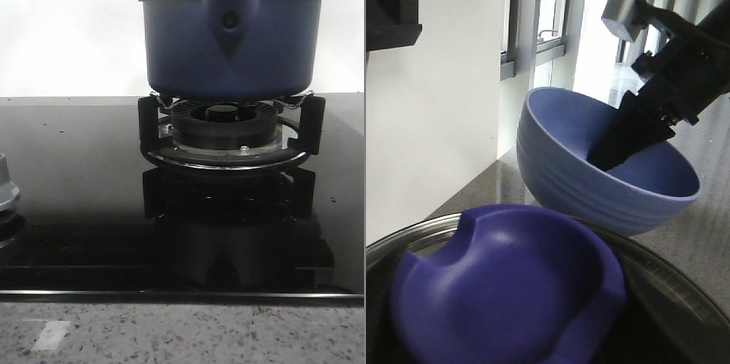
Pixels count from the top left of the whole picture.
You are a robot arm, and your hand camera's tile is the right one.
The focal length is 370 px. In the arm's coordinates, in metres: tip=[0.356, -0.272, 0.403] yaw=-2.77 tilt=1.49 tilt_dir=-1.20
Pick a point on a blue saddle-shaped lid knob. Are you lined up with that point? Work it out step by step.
Blue saddle-shaped lid knob: at (505, 288)
Going straight down, the gripper lands at: (503, 273)
Gap right in the picture ≈ 0.000 m
Gap up in the picture ≈ -0.016 m
Picture right, in the arm's axes = (cos(yaw), sin(yaw)) = (cos(-2.77), sin(-2.77)) = (-0.932, -0.363)
Picture up, in the arm's axes = (-sin(yaw), cos(yaw)) = (0.363, -0.932)
Move = gap right × picture right + gap up × picture up = 0.000 × (-0.932, -0.363) + (-0.016) × (0.363, -0.932) = (-0.006, 0.015) m
Target = tip + move = (0.356, -0.272) + (-0.006, 0.015) = (0.350, -0.257) m
Distance to move = √((-0.006)² + 0.015²) = 0.016 m
Lined up (within 0.02 m)? 0.016 < 0.02, so yes
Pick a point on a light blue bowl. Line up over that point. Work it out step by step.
Light blue bowl: at (596, 183)
Going straight down, the gripper lands at: (503, 273)
Gap right in the picture ≈ 0.062 m
Gap up in the picture ≈ 0.125 m
Picture right, in the arm's axes = (cos(yaw), sin(yaw)) = (cos(-2.77), sin(-2.77)) = (-0.932, -0.363)
Picture up, in the arm's axes = (-sin(yaw), cos(yaw)) = (0.363, -0.932)
Move = gap right × picture right + gap up × picture up = 0.062 × (-0.932, -0.363) + 0.125 × (0.363, -0.932) = (-0.012, -0.139) m
Target = tip + move = (0.356, -0.272) + (-0.012, -0.139) = (0.344, -0.411) m
Distance to move = √((-0.012)² + (-0.139)²) = 0.140 m
Lined up before moving (within 0.02 m)? 0.140 ≥ 0.02, so no
